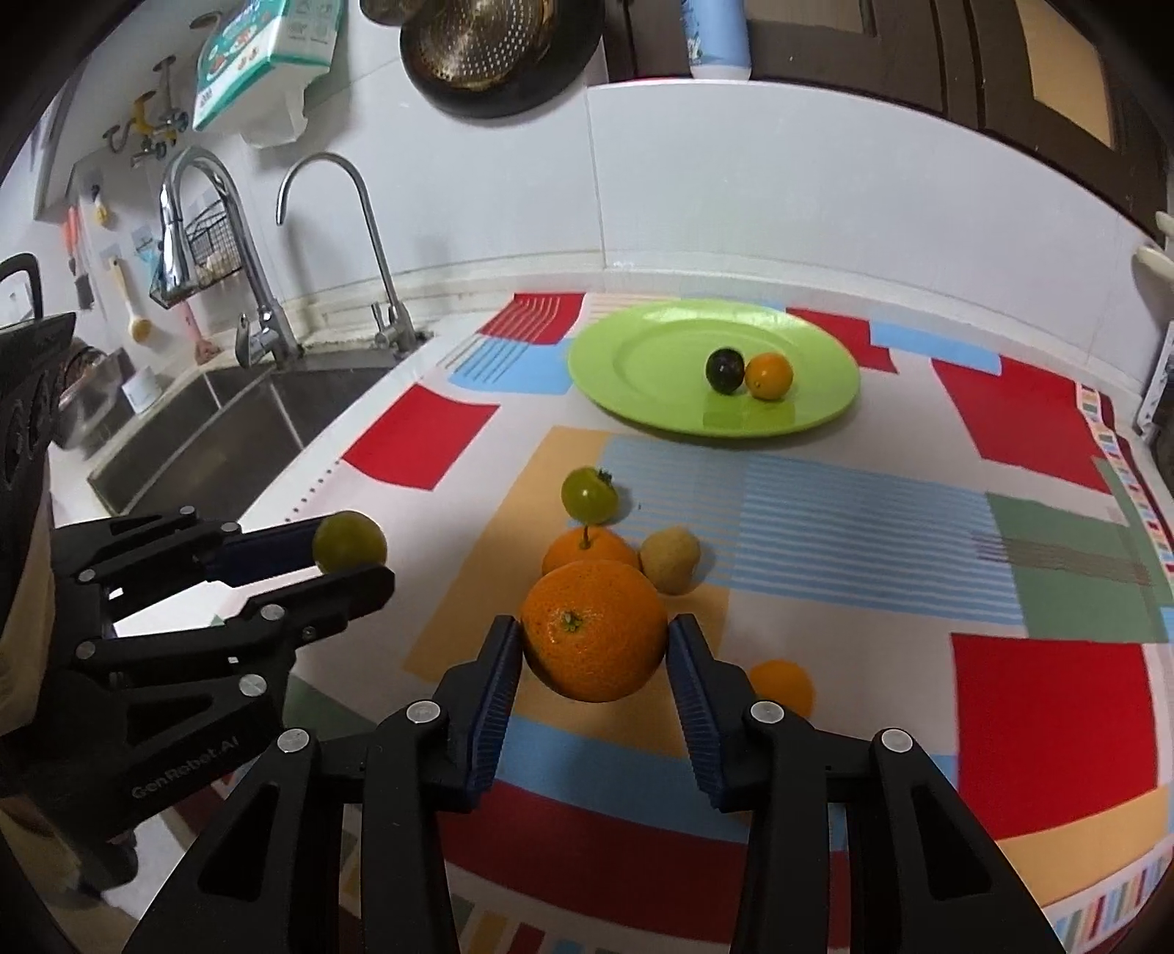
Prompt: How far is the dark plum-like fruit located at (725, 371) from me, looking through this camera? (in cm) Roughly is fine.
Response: 28 centimeters

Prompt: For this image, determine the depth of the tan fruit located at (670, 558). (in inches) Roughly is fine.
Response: 7 inches

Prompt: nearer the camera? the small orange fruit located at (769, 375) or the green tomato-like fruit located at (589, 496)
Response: The green tomato-like fruit

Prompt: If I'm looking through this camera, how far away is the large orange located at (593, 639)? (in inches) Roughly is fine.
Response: 4 inches

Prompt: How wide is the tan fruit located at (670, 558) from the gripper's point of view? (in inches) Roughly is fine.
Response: 1 inch

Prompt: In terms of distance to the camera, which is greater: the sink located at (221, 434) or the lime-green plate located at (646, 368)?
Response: The sink

